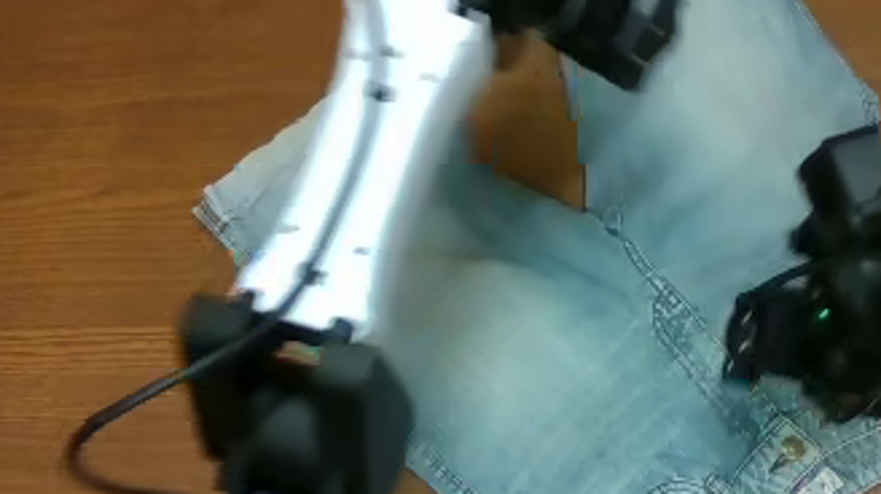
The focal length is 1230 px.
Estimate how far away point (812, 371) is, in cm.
78.9
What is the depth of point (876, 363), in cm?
76.0
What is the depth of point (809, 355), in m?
0.783
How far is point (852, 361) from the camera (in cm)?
75.8
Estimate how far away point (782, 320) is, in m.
0.796
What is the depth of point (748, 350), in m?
0.805
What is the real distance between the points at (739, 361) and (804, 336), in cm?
4.7
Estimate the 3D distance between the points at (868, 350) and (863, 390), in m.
0.050
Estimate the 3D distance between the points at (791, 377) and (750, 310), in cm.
5.9
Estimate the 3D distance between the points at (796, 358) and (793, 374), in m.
0.012
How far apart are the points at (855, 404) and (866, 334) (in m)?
0.091
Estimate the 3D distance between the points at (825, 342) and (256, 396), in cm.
35.3
